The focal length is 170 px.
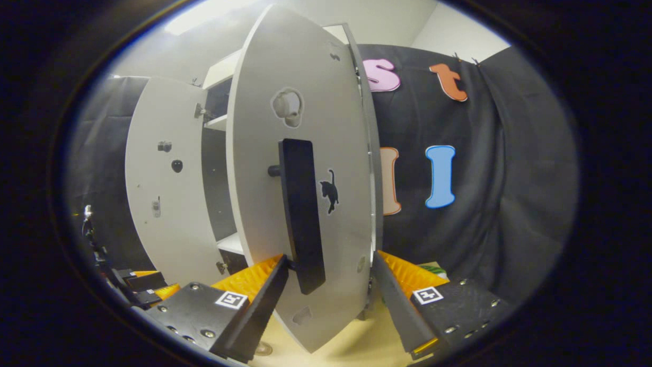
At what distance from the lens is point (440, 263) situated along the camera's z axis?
0.632 m

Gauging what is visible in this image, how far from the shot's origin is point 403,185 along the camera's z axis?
2.124ft

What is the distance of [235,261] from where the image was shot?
20.31 inches

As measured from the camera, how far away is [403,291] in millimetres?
75

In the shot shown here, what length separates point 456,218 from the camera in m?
0.590

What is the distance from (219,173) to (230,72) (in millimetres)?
398

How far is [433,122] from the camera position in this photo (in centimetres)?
56.9

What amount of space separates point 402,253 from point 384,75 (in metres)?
0.944

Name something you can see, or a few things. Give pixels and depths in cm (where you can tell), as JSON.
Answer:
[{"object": "black cloth wall", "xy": [495, 203]}, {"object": "watermelon-slice toy", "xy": [434, 269], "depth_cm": 47.7}]

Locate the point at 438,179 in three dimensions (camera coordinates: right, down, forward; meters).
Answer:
(0.472, -0.020, 0.600)

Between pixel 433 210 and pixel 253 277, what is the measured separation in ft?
2.441

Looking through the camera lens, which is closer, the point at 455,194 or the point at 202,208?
the point at 202,208

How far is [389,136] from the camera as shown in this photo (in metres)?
0.632

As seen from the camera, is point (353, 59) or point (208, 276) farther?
point (208, 276)

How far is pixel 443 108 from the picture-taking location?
0.542 meters

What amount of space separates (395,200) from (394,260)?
595mm

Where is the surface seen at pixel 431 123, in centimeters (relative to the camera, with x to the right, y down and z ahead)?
(44.7, -29.1, 57.2)
